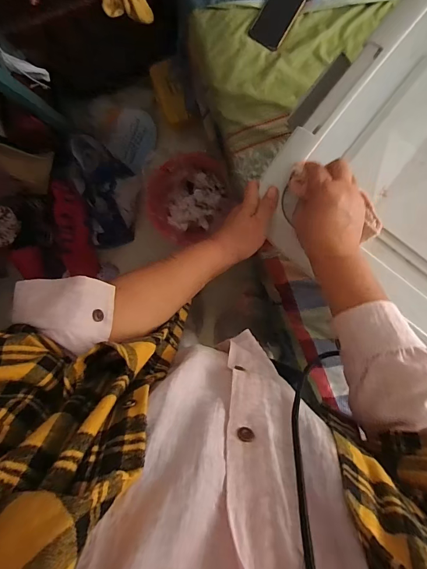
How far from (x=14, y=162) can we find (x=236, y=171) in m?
0.641

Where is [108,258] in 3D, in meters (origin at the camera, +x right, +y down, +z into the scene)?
(-0.369, -0.100, 1.223)

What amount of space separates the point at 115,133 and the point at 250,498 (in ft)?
3.922

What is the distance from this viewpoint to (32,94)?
36.21 inches

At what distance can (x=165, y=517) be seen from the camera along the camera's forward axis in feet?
0.659

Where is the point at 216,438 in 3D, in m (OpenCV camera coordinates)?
(0.002, 0.105, 0.265)

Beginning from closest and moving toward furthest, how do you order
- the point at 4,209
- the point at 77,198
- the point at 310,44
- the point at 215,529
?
the point at 215,529 → the point at 310,44 → the point at 4,209 → the point at 77,198

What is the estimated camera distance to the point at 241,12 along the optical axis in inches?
28.78

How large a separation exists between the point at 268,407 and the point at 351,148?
1.189 ft

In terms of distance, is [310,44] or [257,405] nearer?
[257,405]

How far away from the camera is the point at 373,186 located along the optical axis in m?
0.482

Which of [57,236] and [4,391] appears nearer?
[4,391]

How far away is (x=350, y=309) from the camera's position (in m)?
0.391

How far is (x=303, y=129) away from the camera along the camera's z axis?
469mm

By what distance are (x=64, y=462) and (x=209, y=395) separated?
13.8cm

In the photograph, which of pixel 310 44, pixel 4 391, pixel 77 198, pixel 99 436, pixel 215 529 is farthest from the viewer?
pixel 77 198

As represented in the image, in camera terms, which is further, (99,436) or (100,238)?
(100,238)

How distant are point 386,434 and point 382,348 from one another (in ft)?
0.255

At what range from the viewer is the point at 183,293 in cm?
42.9

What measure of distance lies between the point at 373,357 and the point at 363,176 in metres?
0.253

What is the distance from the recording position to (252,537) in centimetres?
21.3

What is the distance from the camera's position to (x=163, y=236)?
114.8cm

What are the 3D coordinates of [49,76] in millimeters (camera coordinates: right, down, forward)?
(-467, -597, 931)
